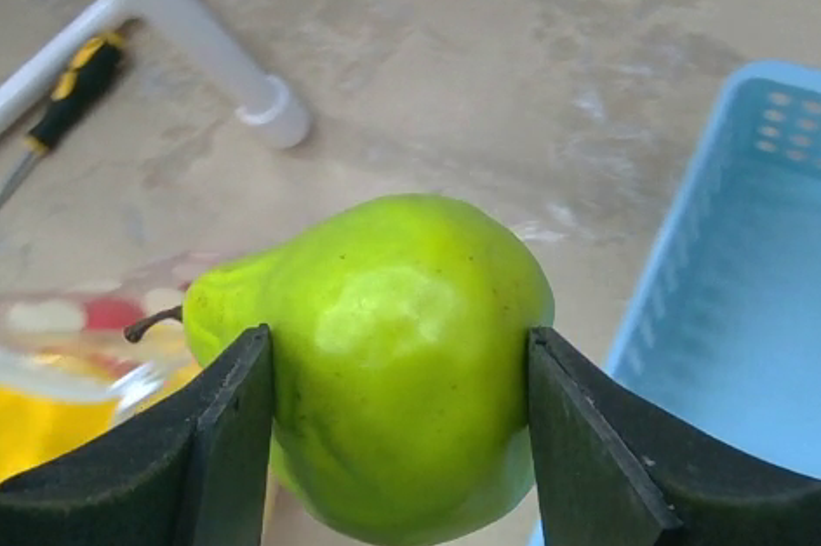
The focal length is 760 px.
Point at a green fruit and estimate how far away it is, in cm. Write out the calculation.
Position in the image: (402, 298)
Endpoints: (327, 219), (464, 533)
Size in pixels = sqrt((464 - 327)^2 + (533 - 219)^2) = 343 px
Actual size: about 6.5 cm
Distance from the camera = focal length * actual size / size in pixels = 760 * 6.5 / 343 = 14.4 cm
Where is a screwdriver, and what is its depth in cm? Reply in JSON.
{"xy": [94, 65], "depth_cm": 55.9}
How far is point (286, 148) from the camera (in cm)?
51.2
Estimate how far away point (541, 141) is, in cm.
46.1
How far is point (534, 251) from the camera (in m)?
0.438
